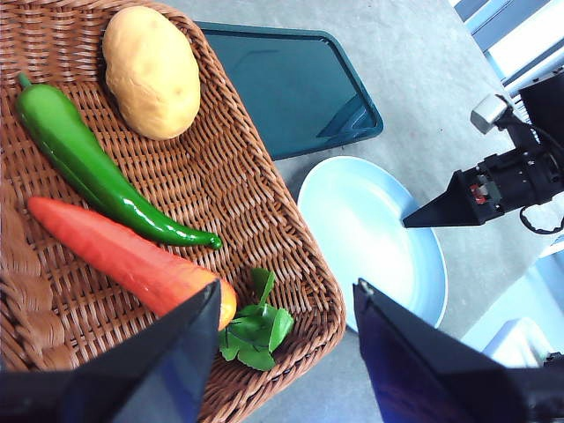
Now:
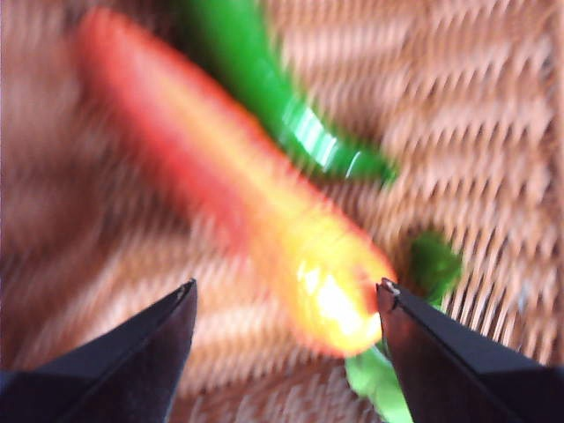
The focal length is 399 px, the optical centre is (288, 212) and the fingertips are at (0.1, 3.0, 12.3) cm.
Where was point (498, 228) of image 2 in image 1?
[278, 254]
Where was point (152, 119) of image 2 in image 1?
[75, 237]
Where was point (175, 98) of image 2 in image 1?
[86, 227]
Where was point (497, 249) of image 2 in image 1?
[283, 264]
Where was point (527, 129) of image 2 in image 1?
[267, 203]
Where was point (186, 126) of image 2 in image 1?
[93, 236]
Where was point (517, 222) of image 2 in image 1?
[284, 246]
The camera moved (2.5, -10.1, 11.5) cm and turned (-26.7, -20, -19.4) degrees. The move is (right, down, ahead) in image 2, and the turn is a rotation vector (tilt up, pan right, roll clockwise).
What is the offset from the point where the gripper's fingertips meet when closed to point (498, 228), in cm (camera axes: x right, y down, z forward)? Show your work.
Match in image 1: (278, 254)
Lens distortion: small
Corrected for the turn = (278, 254) rotated by (26.7, 20, 19.4) degrees = (445, 80)
Parallax in y = 80 - 228 = -148 px
Pixels from centre = 80 - 212 = -132 px
Depth = (focal length * move down - pixels from centre * move ahead) / parallax = (399 * (-10.1) - (-132) * 11.5) / (-148) = (-4029.9 - (-1518)) / (-148) = -2511.9 / (-148) = 17.0 cm
Right of the camera = (x - centre x) * depth / focal length = (498 - 288) * 17.0 / 399 = 8.9 cm
Down from the camera = (y - centre y) * depth / focal length = (228 - 212) * 17.0 / 399 = 0.7 cm
Offset = (right, down, depth) - fingertips = (8.9, 0.7, 17.0) - (0.1, 3.0, 12.3) = (8.8, -2.3, 4.7) cm
Between the fingers? no
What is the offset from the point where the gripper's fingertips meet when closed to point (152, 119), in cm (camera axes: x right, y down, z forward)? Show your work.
Match in image 1: (75, 237)
Lens distortion: small
Corrected for the turn = (75, 237) rotated by (26.7, 20, 19.4) degrees = (253, 0)
Parallax in y = 0 - 119 = -119 px
Pixels from centre = 0 - 212 = -212 px
Depth = (focal length * move down - pixels from centre * move ahead) / parallax = (399 * (-10.1) - (-212) * 11.5) / (-119) = (-4029.9 - (-2438)) / (-119) = -1591.9 / (-119) = 13.4 cm
Right of the camera = (x - centre x) * depth / focal length = (152 - 288) * 13.4 / 399 = -4.6 cm
Down from the camera = (y - centre y) * depth / focal length = (119 - 212) * 13.4 / 399 = -3.1 cm
Offset = (right, down, depth) - fingertips = (-4.6, -3.1, 13.4) - (0.1, 3.0, 12.3) = (-4.7, -6.1, 1.1) cm
Between the fingers? no
